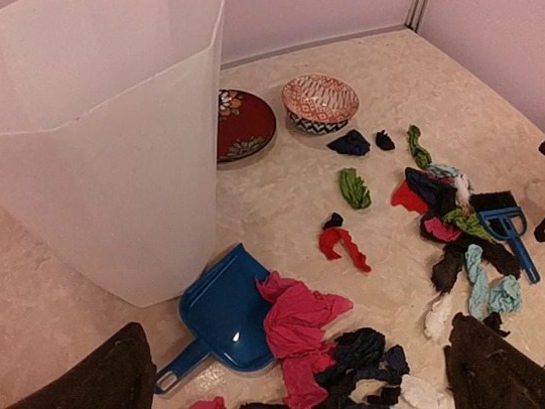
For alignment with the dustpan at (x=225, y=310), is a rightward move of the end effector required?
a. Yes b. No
b. No
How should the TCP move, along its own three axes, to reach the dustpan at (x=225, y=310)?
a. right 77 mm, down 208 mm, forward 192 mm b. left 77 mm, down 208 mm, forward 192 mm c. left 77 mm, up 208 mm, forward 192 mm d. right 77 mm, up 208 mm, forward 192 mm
b. left 77 mm, down 208 mm, forward 192 mm
